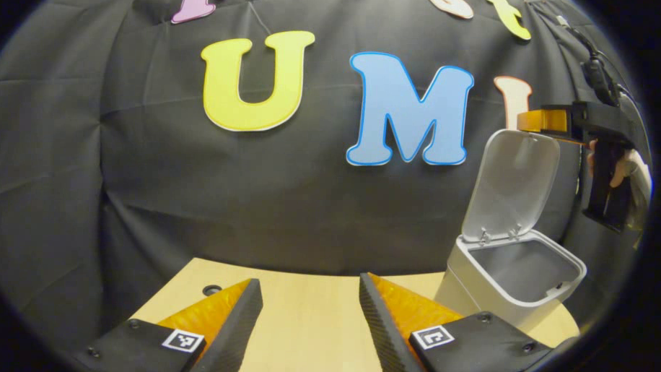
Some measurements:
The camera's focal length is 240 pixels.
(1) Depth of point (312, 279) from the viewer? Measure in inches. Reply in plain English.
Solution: In this image, the depth of point (312, 279) is roughly 25.7 inches.
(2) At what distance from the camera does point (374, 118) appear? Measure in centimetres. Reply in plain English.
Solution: Point (374, 118) appears at a camera distance of 55.8 centimetres.
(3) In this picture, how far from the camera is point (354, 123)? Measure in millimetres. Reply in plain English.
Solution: From the viewpoint of this photo, point (354, 123) is 569 millimetres away.
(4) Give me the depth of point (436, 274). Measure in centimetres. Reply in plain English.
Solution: Point (436, 274) has a depth from the camera of 68.5 centimetres.
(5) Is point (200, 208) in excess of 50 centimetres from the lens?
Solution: yes
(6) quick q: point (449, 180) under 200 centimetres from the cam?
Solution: yes
